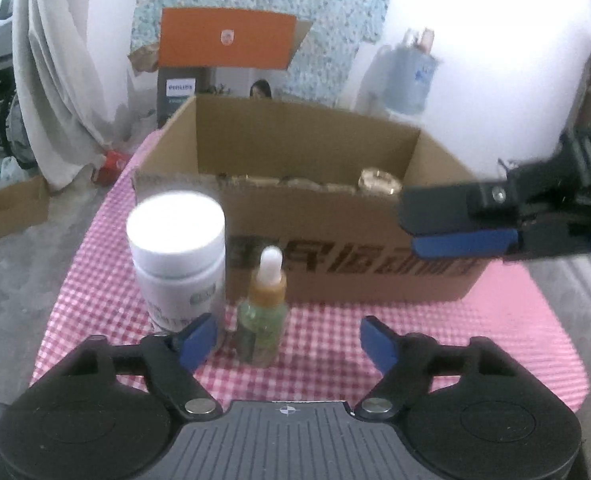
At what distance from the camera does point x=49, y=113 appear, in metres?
0.791

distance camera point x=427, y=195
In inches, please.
4.1

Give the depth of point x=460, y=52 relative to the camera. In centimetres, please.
143.1

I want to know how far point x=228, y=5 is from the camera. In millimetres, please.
1160

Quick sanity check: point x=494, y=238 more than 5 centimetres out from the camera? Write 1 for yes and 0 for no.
1

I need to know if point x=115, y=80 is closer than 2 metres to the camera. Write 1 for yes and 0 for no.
1

